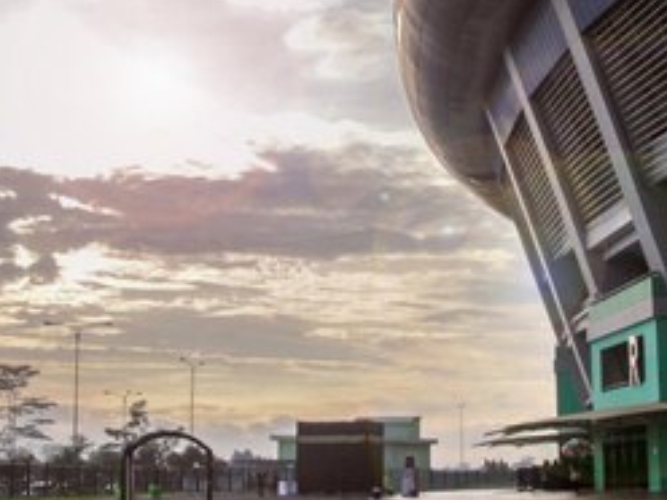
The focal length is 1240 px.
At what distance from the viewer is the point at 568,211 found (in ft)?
155

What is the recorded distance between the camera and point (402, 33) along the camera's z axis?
5152 cm

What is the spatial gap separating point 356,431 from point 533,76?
31542 mm

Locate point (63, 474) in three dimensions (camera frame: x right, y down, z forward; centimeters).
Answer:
(-1562, 1298, 7313)

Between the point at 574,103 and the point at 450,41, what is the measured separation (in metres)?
6.06

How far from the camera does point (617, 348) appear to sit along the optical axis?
44.8m

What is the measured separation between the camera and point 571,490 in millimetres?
56439

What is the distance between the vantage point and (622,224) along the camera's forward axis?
42.8 m

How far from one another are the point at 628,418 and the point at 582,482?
11452mm

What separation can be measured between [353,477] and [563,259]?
22.3m

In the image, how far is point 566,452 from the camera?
204 ft

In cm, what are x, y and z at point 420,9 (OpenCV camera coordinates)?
(326, -895, 4553)

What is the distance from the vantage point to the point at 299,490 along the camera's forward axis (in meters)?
72.1

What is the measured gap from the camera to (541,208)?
54.0 meters

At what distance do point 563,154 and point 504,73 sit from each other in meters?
5.35

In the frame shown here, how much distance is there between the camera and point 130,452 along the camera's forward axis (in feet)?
111

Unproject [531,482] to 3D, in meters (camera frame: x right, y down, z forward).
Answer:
(10.33, 12.09, 64.56)

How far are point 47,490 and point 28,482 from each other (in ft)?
16.9
